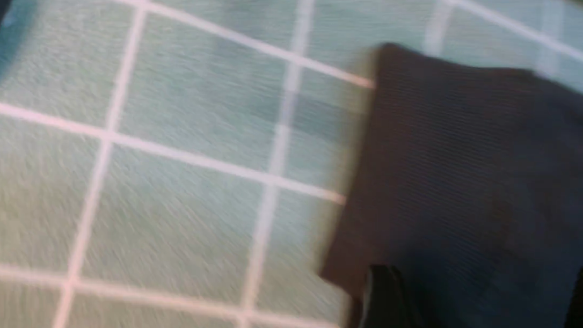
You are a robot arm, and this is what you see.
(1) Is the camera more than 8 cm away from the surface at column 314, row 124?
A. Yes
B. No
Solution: A
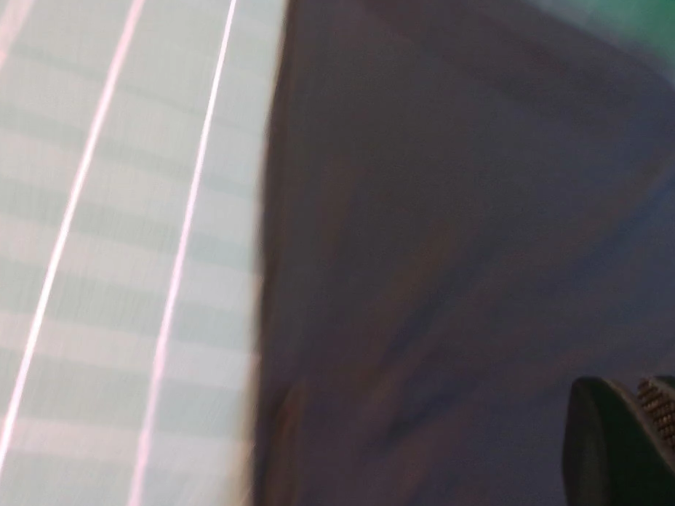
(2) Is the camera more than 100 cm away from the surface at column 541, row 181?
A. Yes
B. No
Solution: B
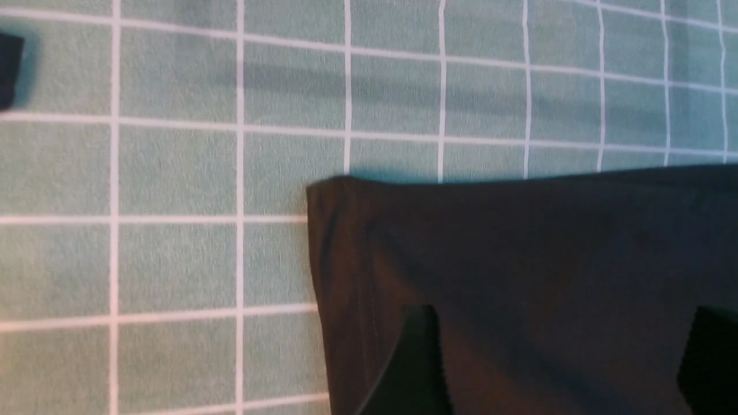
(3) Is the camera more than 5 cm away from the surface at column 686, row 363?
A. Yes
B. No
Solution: A
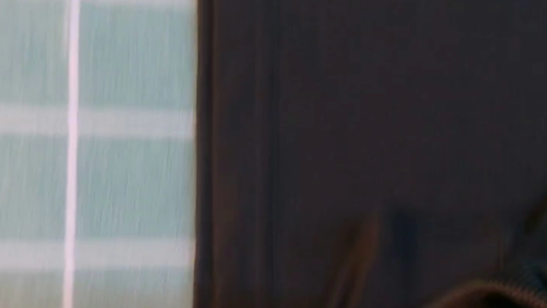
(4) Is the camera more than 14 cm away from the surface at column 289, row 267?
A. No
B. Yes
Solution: B
